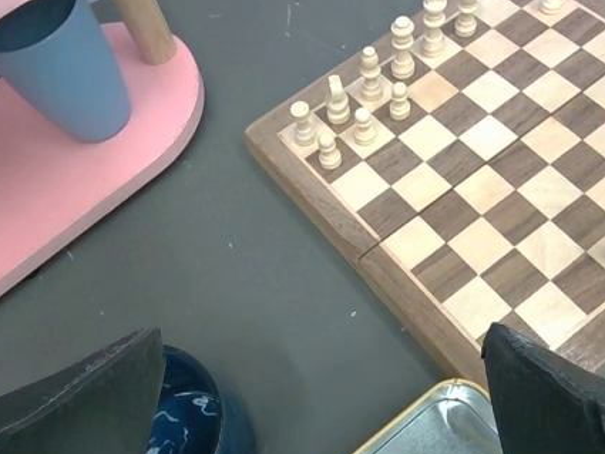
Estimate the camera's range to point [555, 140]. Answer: Along the camera's viewing axis, point [555, 140] is 0.382 metres out.
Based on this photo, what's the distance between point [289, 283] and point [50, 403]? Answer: The actual distance between point [289, 283] and point [50, 403] is close to 0.300 metres.
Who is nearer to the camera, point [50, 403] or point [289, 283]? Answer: Comparing how far point [50, 403] and point [289, 283] are from the camera, the nearer is point [50, 403].
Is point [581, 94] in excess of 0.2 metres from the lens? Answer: yes
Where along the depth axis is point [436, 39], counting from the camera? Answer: In camera coordinates, point [436, 39] has a depth of 0.427 metres.
